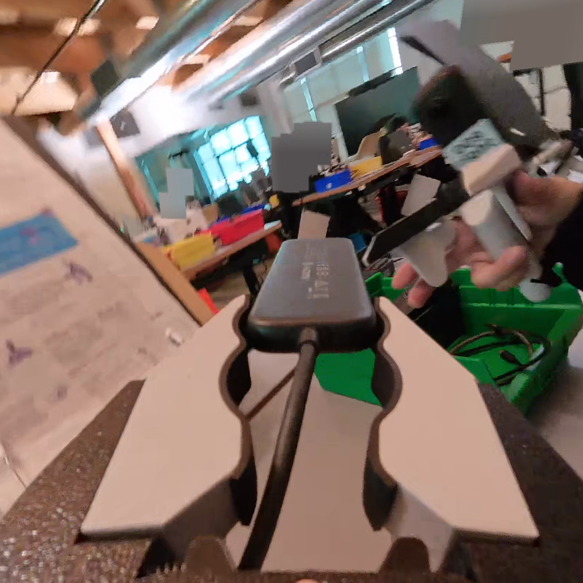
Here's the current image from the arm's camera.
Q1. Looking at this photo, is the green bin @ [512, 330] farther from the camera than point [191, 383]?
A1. yes

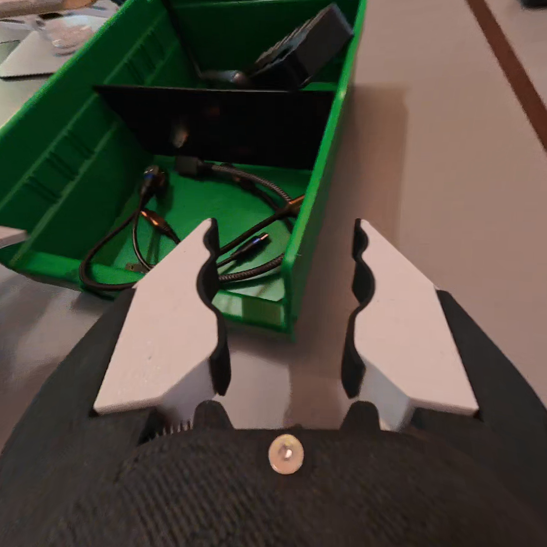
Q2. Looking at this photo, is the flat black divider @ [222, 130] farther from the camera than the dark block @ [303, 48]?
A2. yes

